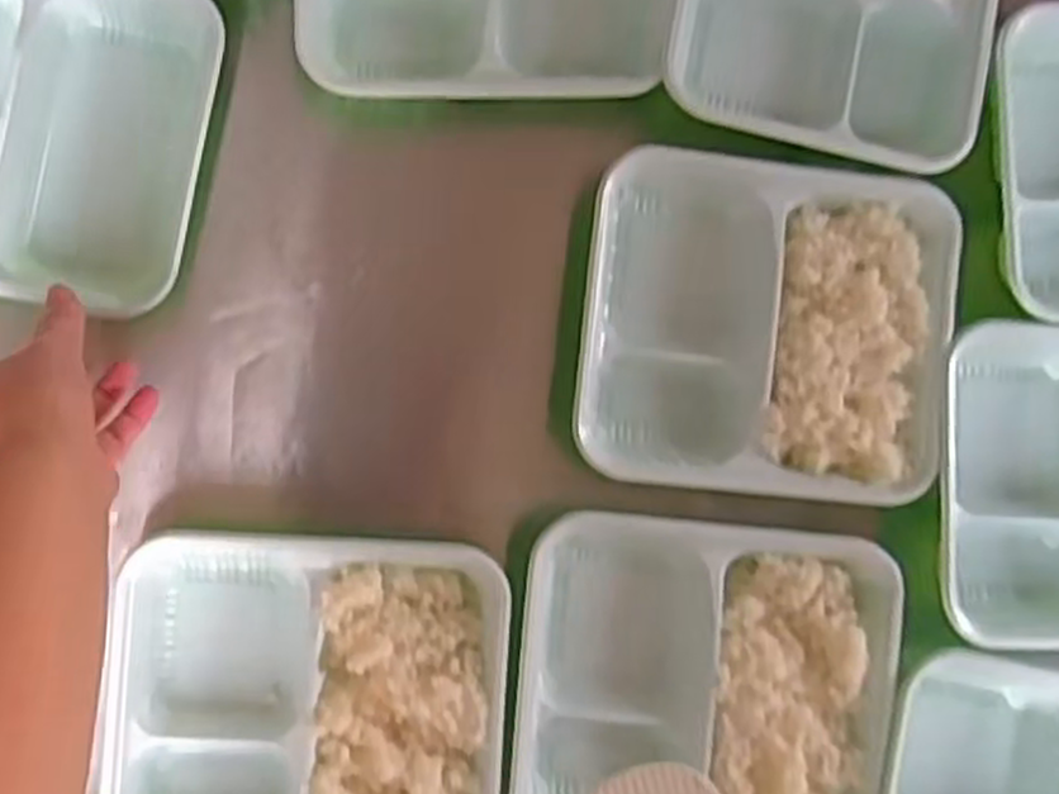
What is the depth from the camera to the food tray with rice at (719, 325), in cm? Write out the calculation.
Edge pixels: (584, 303), (951, 343)
Actual size across the view: about 21.9 cm
Size in the image = sqrt((951 - 584)^2 + (343 - 303)^2) = 369 px
Focal length: about 1000 px
Distance from the camera = focal length * actual size / size in the image = 1000 * 21.9 / 369 = 59.3 cm
